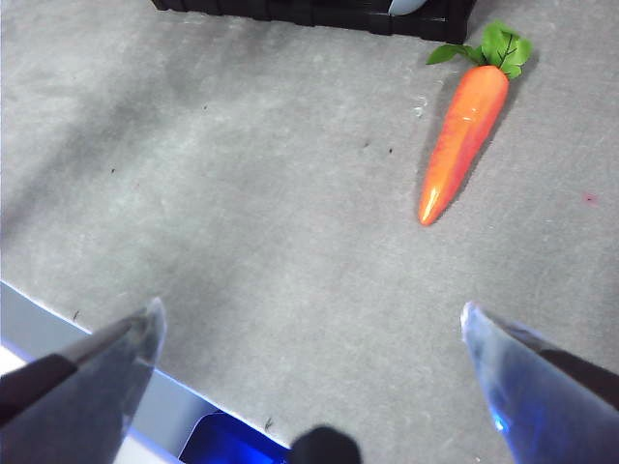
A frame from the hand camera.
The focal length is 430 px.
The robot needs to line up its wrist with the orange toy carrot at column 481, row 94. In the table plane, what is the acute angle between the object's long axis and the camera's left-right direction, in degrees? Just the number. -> 58
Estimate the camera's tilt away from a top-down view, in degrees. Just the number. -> 29
